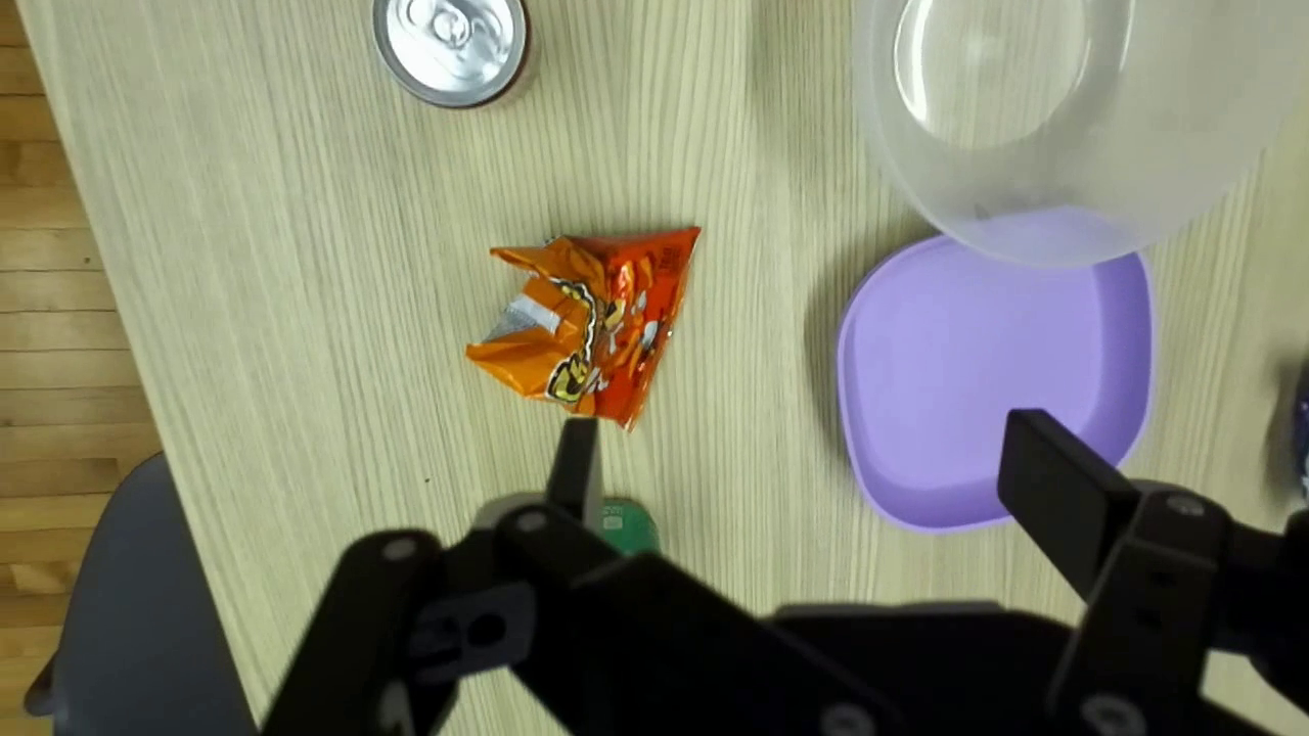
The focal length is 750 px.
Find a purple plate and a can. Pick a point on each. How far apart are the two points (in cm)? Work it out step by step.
Purple plate: pixel (984, 335), depth ≈ 44.1 cm
Can: pixel (452, 42), depth ≈ 26.9 cm
Gap in the image plane ≈ 28.4 cm
Depth gap = 44.1 − 26.9 = 17.2 cm
Straight-line distance = √(gap in the image plane² + depth gap²) = √(28.4² + 17.2²) = 33.2 cm
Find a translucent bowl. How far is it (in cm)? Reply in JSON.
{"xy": [1070, 116], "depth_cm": 40.7}
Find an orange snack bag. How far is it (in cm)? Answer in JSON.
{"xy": [570, 349], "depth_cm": 36.5}
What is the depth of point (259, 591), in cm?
44.4
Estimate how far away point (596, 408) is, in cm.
39.2
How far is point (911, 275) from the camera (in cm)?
42.4
